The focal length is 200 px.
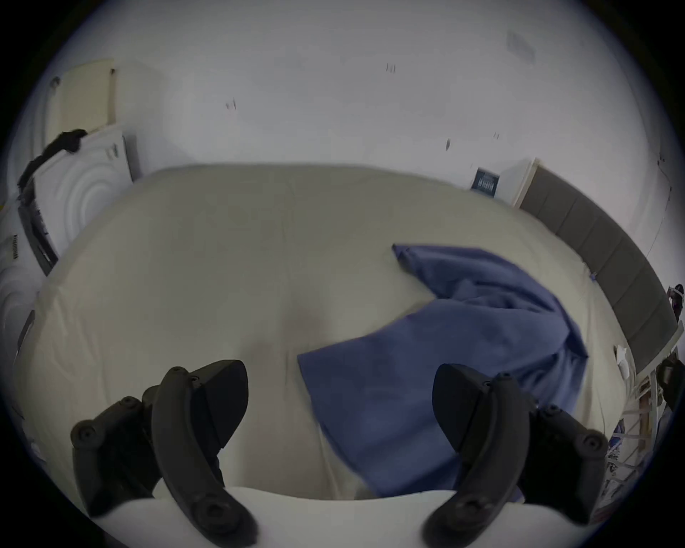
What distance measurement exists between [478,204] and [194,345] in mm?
916

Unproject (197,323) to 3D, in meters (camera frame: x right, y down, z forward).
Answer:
(-0.168, 0.056, 0.189)

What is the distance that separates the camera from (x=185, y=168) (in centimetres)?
64.0

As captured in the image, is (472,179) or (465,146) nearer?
(465,146)

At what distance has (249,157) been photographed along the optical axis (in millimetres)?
737

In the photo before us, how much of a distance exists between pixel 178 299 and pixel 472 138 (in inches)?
47.30

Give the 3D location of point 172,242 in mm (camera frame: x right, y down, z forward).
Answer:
(-311, -59, 280)

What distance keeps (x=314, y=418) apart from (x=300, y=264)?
197mm

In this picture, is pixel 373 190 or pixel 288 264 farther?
pixel 373 190

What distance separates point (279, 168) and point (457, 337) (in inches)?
28.42

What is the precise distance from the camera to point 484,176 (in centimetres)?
83.9

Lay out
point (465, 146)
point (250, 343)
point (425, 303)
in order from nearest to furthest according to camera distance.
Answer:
point (250, 343), point (425, 303), point (465, 146)

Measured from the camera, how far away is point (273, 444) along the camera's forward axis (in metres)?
0.12

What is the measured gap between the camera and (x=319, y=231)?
1.134 feet

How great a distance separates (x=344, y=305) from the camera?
239 mm

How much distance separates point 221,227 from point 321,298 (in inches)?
9.56

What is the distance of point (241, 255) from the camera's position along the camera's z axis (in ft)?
0.91

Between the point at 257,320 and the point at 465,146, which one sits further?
the point at 465,146

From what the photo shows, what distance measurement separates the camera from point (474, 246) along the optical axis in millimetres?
391

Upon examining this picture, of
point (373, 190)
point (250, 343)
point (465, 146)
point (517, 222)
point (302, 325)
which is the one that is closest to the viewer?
point (250, 343)

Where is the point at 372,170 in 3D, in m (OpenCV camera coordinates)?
(0.118, -0.419, 0.734)

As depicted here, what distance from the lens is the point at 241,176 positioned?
54.2cm

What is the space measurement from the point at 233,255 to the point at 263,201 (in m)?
0.19
